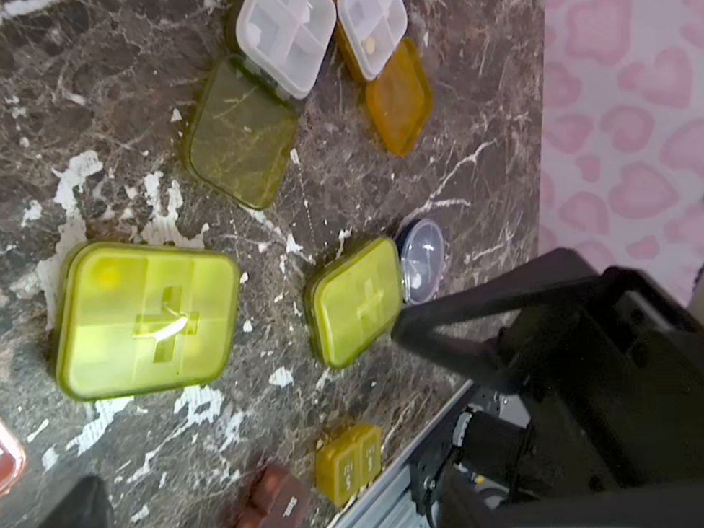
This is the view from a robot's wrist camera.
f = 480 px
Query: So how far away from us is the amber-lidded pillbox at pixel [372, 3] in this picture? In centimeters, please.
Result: 33.3cm
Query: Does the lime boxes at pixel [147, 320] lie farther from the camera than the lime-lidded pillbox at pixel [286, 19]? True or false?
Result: False
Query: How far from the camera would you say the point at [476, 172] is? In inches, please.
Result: 21.7in
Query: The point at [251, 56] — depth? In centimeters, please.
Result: 26.5cm
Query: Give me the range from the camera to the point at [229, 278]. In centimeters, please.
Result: 26.9cm
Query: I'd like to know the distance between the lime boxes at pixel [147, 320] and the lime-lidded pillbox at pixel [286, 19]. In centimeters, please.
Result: 17.8cm
